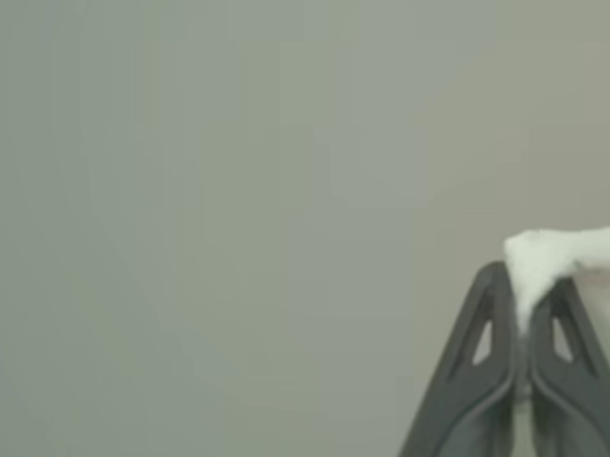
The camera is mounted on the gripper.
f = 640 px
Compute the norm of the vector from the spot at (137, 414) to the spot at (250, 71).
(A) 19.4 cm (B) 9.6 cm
A
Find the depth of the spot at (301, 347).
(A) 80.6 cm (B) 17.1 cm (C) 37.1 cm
C
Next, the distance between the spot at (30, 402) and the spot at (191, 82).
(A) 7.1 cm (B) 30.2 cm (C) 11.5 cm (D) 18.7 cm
D
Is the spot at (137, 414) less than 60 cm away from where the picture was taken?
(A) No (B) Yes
B
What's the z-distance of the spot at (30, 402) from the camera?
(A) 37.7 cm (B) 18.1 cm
A
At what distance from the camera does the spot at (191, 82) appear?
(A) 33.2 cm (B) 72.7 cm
A
